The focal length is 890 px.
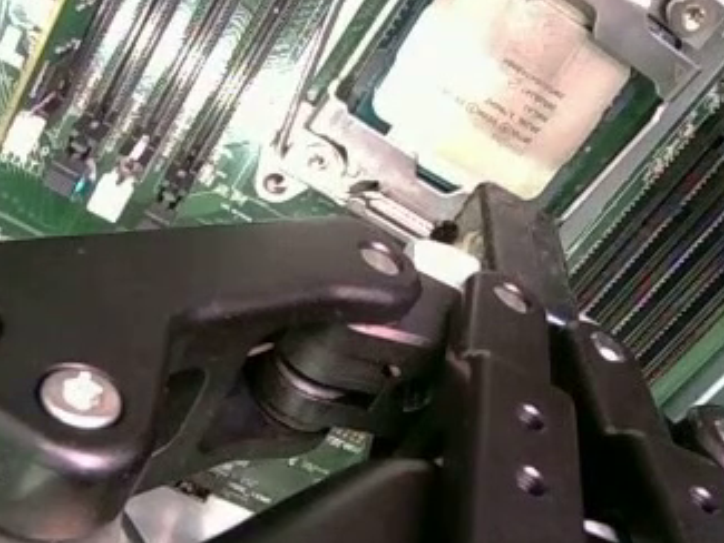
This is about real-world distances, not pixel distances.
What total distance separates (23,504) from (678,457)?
72 millimetres

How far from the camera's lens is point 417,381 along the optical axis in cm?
11.7

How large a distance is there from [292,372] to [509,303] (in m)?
0.03

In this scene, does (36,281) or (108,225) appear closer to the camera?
(36,281)

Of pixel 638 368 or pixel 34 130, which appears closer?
pixel 638 368

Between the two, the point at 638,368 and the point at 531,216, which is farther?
the point at 531,216

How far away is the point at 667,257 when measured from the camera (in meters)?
0.21

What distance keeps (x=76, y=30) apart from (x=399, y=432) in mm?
106

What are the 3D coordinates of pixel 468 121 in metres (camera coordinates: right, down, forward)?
(0.023, -0.032, 0.187)

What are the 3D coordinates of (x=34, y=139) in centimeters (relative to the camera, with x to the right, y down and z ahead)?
(-6.5, -2.6, 18.3)

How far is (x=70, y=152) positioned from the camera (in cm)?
18.8

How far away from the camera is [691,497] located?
0.09 metres

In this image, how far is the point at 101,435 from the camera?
71 millimetres

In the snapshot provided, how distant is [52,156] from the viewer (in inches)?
7.37

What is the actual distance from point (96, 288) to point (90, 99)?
0.12 meters

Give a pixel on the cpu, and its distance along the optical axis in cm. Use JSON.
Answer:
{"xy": [504, 85], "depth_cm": 18.3}

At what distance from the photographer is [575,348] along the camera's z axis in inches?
4.91

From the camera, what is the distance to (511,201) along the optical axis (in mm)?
165
